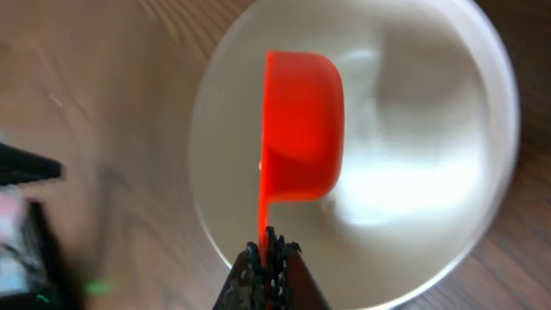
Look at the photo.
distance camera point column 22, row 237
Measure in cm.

About 56.4 cm

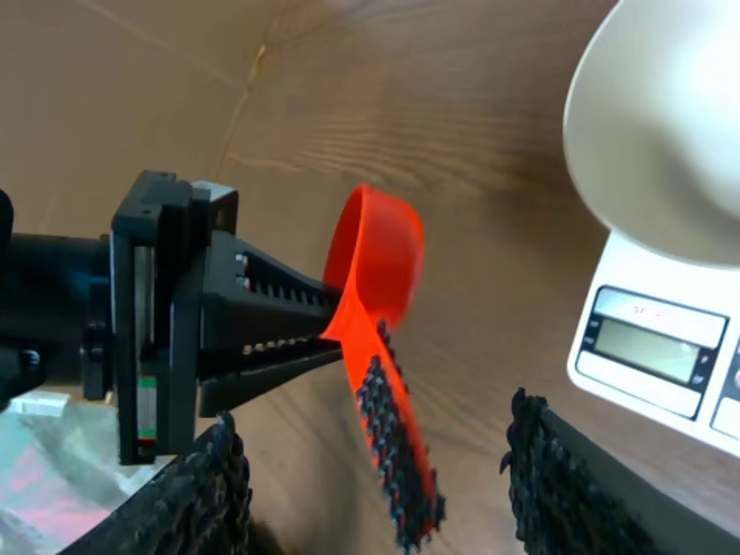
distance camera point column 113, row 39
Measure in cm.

About 73.7 cm

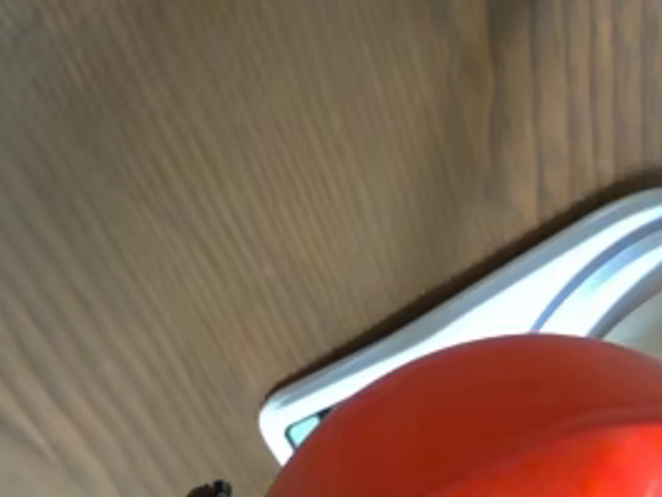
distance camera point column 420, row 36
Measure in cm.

About 25.4 cm

